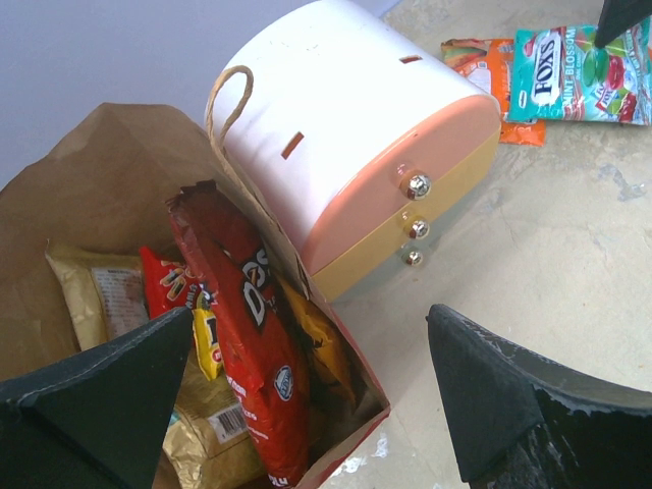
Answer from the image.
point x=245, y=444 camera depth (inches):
11.9
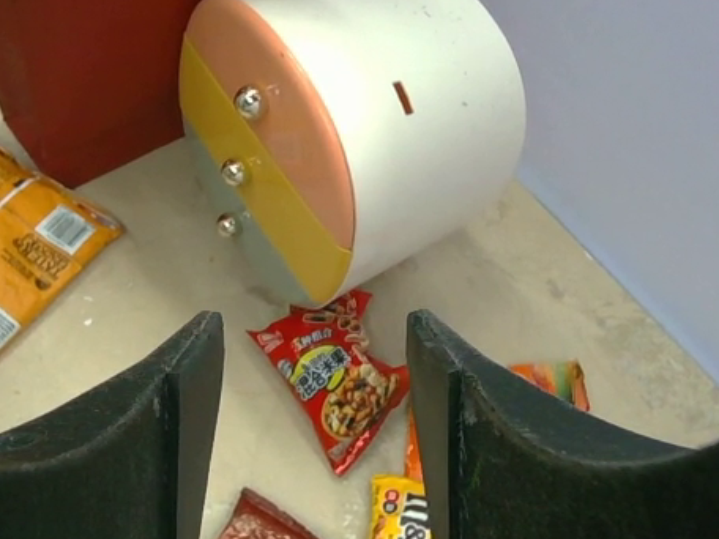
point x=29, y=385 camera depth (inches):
18.8
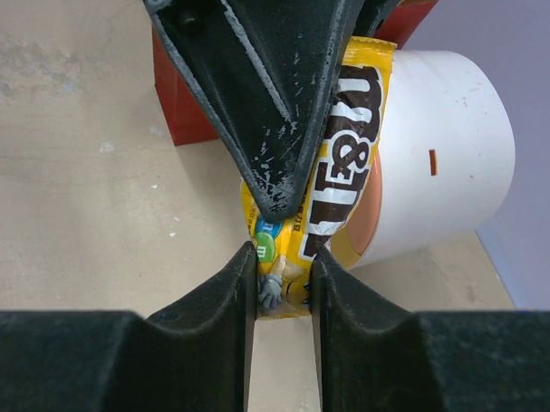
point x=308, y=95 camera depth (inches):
4.4
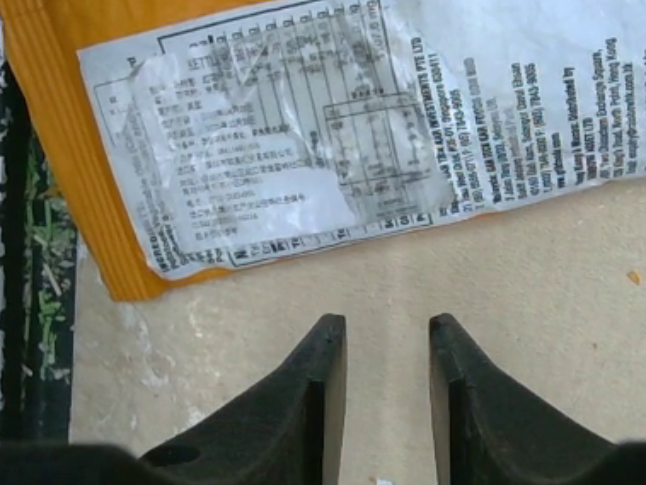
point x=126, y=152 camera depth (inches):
6.9
